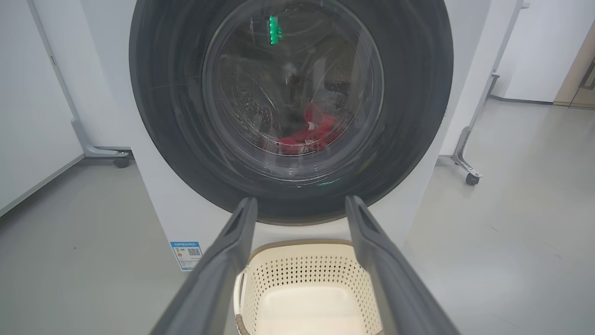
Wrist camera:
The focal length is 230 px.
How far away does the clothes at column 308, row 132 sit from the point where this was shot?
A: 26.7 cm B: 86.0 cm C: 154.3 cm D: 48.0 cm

D: 48.0 cm

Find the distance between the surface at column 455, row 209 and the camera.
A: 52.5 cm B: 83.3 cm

B: 83.3 cm

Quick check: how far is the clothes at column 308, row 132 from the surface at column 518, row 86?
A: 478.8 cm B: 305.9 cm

B: 305.9 cm

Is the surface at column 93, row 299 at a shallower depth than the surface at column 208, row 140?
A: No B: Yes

A: No

